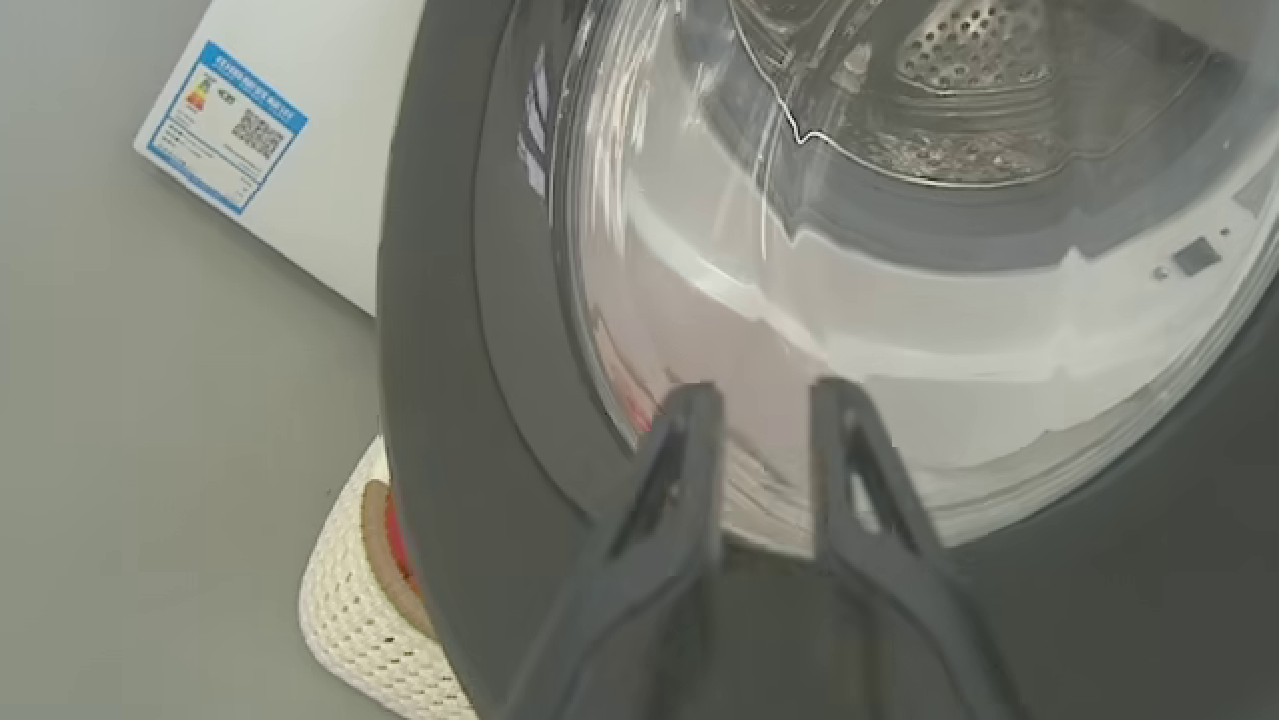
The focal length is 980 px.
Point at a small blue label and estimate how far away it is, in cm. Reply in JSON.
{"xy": [225, 133], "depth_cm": 59.0}
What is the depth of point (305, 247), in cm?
63.5
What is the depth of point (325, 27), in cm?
53.8
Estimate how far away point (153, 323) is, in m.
0.627
